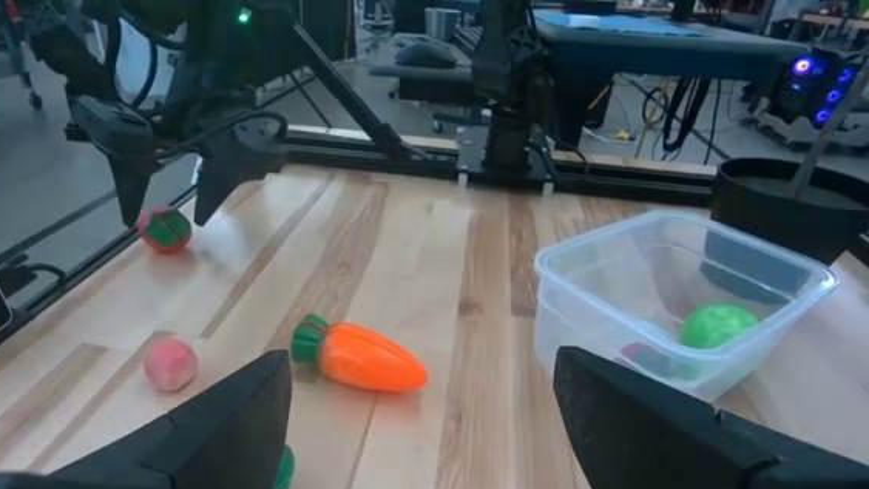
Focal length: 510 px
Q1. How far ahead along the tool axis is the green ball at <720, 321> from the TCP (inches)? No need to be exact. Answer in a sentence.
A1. Looking down the gripper's axis, the fingertips are behind the green ball at <720, 321> by 8 in.

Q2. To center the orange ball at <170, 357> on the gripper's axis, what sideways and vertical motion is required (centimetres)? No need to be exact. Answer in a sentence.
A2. In gripper coordinates, pointing the fingers straight at the orange ball at <170, 357> calls for a shift of 14 cm to the left and 10 cm down.

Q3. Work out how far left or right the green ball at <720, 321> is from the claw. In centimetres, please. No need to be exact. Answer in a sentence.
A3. The lateral shift required before the jaws line up with the green ball at <720, 321> is 22 cm to the right.

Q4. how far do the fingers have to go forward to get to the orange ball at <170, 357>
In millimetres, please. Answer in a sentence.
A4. Counting only the direction the gripper points, the orange ball at <170, 357> is ahead of the jaw tips by 185 mm.

